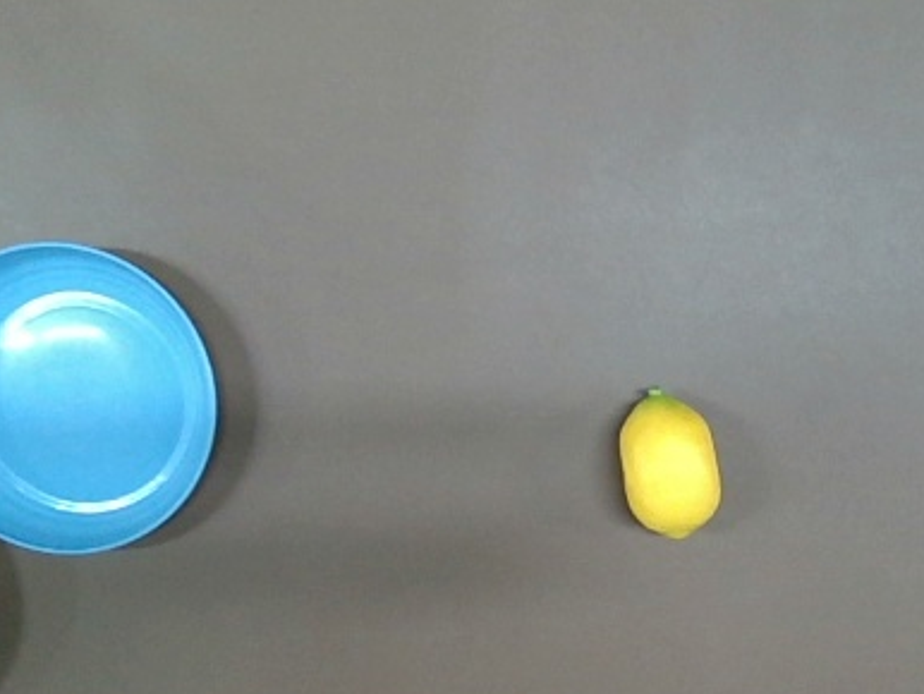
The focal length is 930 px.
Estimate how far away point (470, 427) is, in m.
0.606
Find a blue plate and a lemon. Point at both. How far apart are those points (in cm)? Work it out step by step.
Blue plate: at (58, 388), depth ≈ 59.7 cm
Lemon: at (671, 472), depth ≈ 55.3 cm
Difference in the image plane ≈ 39.7 cm
Depth difference = 59.7 − 55.3 = 4.4 cm
Distance = √(difference in the image plane² + depth difference²) = √(39.7² + 4.4²) = 39.9 cm
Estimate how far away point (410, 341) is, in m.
0.599
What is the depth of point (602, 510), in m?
0.612
